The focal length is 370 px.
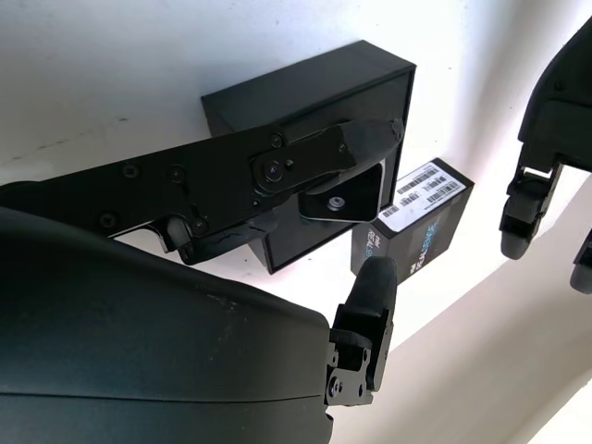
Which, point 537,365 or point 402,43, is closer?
point 402,43

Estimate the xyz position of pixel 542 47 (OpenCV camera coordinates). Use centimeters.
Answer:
(19.0, -13.9, 28.7)

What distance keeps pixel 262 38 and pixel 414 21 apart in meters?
0.09

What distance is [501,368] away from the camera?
0.72 metres

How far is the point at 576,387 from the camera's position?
698 millimetres

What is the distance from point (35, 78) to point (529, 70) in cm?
33.8

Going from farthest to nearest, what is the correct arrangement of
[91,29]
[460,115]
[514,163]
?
[514,163]
[460,115]
[91,29]

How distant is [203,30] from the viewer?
0.438 ft

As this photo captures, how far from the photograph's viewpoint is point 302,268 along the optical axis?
0.959 ft

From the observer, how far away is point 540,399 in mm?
687

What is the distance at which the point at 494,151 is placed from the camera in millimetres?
365

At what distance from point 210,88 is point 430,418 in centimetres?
71.7

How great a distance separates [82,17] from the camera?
0.11 m

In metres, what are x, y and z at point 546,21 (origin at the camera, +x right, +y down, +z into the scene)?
(0.178, -0.148, 0.265)

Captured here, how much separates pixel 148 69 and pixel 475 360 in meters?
0.79

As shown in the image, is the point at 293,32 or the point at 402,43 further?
the point at 402,43

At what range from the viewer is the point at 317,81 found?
15.2 cm

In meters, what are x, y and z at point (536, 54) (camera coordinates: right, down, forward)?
(0.185, -0.134, 0.287)

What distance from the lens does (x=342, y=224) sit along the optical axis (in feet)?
0.67

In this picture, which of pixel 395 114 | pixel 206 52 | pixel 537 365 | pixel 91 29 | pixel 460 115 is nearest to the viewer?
pixel 91 29

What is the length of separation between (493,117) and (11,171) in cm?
33.5

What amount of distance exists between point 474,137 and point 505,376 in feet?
1.96

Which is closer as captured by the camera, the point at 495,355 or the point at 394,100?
the point at 394,100
